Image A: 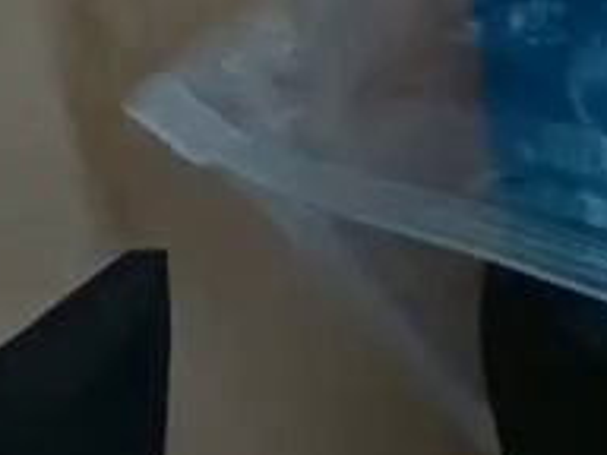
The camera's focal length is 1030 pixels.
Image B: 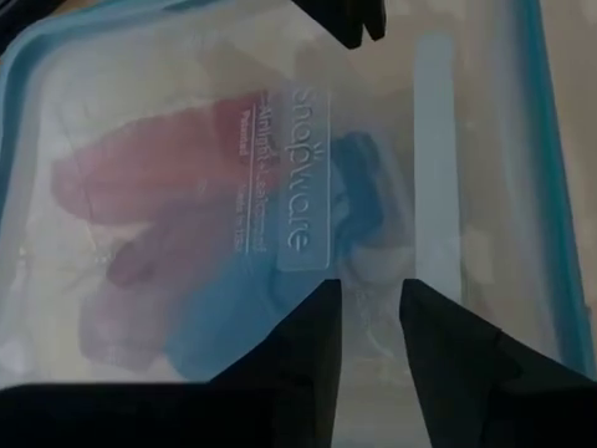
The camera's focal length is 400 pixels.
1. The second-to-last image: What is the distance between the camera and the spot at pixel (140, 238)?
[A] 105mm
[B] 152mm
B
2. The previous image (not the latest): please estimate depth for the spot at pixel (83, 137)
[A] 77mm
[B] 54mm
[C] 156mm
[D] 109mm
C
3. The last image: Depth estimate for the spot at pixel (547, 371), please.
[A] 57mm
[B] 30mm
A
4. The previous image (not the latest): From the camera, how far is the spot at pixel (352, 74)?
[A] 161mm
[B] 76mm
A
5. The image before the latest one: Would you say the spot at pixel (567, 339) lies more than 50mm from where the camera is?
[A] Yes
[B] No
A
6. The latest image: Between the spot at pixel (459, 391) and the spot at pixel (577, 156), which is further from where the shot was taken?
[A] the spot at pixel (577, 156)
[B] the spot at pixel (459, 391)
A
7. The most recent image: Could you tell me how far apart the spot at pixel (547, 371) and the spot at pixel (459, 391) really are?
16mm.
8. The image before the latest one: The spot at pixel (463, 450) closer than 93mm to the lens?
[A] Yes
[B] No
B
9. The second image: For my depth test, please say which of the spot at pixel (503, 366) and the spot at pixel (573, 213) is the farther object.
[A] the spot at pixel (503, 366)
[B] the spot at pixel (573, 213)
B
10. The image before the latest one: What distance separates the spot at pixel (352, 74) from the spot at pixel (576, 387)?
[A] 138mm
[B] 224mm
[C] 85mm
C
